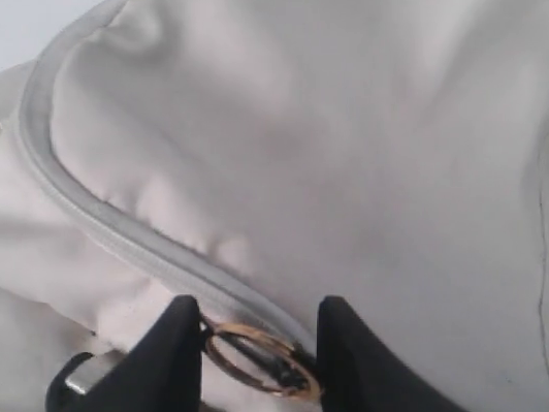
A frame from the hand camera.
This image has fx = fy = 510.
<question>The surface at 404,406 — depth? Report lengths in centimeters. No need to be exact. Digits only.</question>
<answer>7</answer>
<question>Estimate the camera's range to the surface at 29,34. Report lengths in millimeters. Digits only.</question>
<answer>416</answer>
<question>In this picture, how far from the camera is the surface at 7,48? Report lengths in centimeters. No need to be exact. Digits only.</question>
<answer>41</answer>
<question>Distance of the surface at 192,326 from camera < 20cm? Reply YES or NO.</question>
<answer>YES.</answer>
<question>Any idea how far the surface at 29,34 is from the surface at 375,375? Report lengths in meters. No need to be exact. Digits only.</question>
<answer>0.43</answer>
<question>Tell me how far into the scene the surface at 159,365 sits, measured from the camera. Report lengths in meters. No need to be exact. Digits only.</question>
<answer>0.09</answer>
